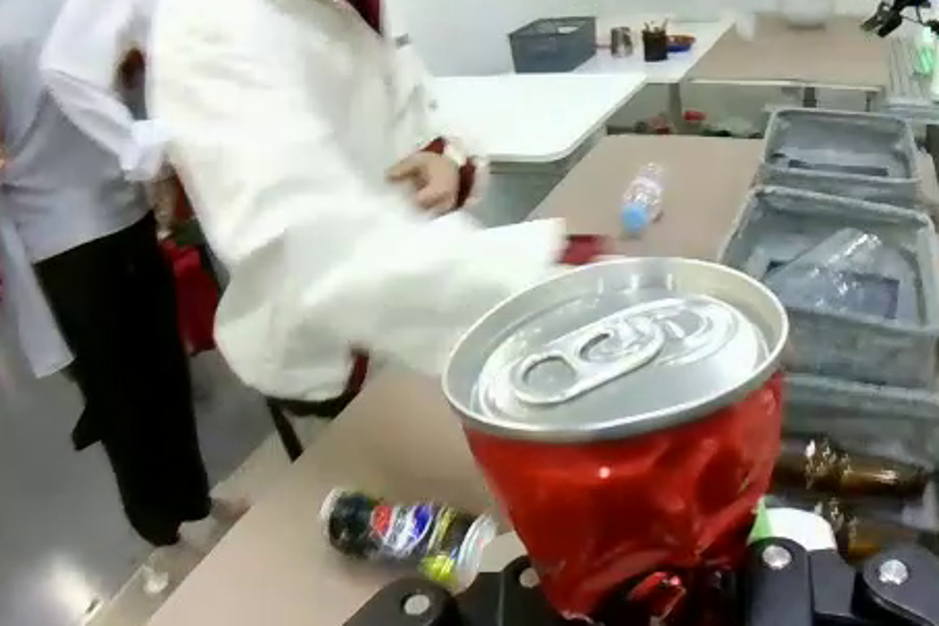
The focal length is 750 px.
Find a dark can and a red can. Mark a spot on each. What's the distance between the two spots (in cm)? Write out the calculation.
Dark can: at (436, 537), depth: about 51.2 cm
Red can: at (614, 396), depth: about 9.9 cm
Gap in the image plane: about 17.9 cm
Depth gap = 51.2 - 9.9 = 41.3 cm
Total distance = sqrt(gap in the image plane^2 + depth gap^2) = sqrt(17.9^2 + 41.3^2) = 45.0 cm
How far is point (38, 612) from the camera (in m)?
1.444
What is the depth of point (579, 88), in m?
1.756
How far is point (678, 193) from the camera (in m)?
1.109
